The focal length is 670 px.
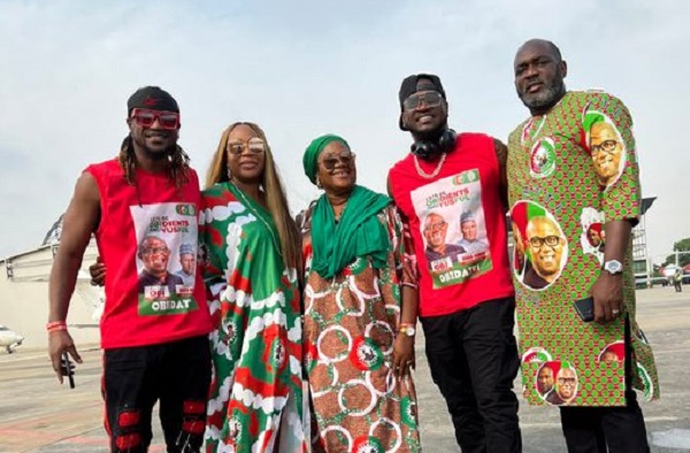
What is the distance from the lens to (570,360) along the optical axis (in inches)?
108

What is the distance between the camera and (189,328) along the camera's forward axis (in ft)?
9.37

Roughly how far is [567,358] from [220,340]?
1548 mm

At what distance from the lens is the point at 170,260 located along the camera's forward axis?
114 inches

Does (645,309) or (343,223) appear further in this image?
(645,309)

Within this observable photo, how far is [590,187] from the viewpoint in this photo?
274 cm

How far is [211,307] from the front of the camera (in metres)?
3.16

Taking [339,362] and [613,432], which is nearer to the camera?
[613,432]

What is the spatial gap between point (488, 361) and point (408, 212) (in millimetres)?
822

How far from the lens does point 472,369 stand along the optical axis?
310cm

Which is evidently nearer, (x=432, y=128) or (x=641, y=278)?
(x=432, y=128)

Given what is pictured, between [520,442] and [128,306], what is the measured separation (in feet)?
5.94

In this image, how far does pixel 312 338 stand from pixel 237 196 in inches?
31.1

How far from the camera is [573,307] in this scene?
2.74m

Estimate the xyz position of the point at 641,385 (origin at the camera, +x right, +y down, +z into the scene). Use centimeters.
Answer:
(117, 63, 264)

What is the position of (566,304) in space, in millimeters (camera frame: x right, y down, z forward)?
(911, 319, 2764)

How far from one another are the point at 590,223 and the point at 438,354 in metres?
0.98

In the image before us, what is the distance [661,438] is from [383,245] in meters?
2.31

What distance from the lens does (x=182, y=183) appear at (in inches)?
120

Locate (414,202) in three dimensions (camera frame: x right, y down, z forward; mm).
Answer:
(343, -116, 3312)

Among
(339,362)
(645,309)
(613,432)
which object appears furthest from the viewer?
(645,309)

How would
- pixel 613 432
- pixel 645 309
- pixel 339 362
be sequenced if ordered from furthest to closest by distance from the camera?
pixel 645 309
pixel 339 362
pixel 613 432

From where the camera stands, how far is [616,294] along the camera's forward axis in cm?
259
